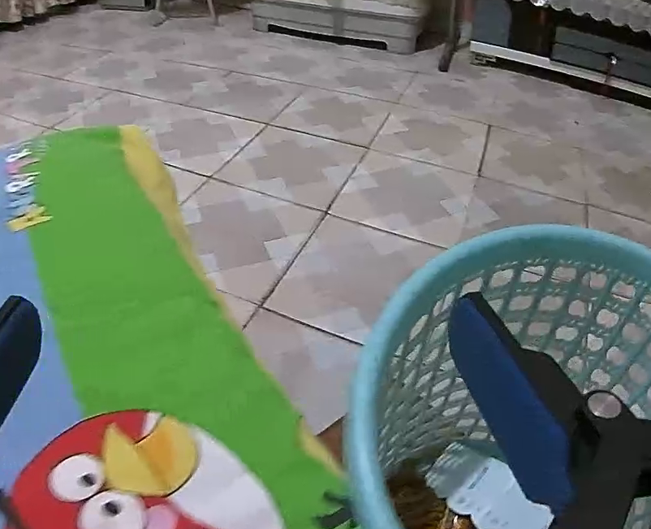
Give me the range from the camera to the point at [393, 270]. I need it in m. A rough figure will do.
1.0

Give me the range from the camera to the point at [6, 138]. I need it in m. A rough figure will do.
1.3

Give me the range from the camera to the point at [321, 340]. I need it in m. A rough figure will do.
0.8

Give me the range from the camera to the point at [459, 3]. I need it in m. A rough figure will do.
1.8

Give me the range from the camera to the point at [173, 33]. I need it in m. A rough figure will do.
2.0

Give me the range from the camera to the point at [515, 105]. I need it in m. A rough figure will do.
1.5

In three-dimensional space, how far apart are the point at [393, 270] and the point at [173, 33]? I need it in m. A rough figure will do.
1.6

